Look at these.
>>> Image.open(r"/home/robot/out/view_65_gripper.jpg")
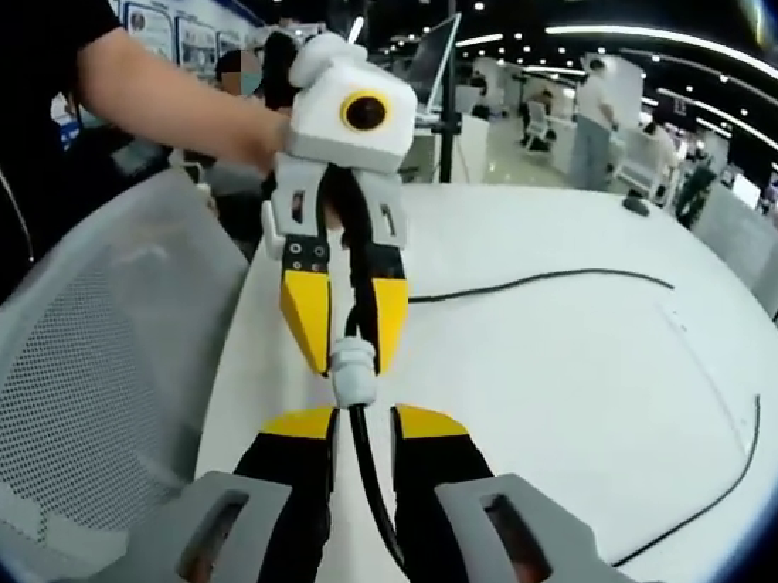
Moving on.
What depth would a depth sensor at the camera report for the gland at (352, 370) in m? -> 0.121 m.
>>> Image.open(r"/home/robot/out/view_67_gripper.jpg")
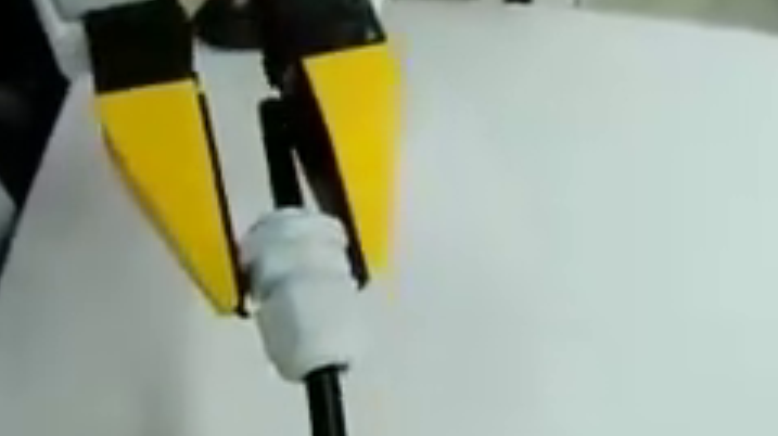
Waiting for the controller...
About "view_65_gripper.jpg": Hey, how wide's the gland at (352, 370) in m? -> 0.019 m.
